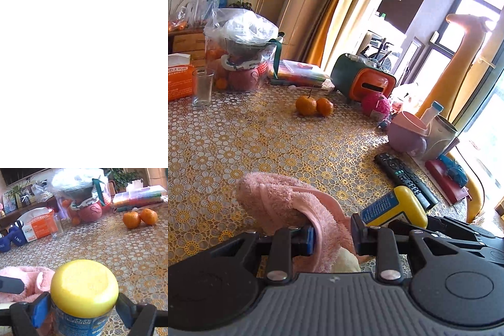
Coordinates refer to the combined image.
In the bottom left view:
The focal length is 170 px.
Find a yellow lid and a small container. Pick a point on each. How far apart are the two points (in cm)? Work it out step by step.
Yellow lid: at (85, 287), depth ~ 11.3 cm
Small container: at (78, 324), depth ~ 11.3 cm
Gap in the image plane ~ 2.8 cm
Depth gap = 11.3 - 11.3 = 0.0 cm
Straight-line distance = sqrt(gap in the image plane**2 + depth gap**2) = sqrt(2.8**2 + 0.0**2) = 2.8 cm
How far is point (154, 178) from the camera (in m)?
1.516
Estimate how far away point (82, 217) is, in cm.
59.1
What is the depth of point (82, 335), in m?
0.122
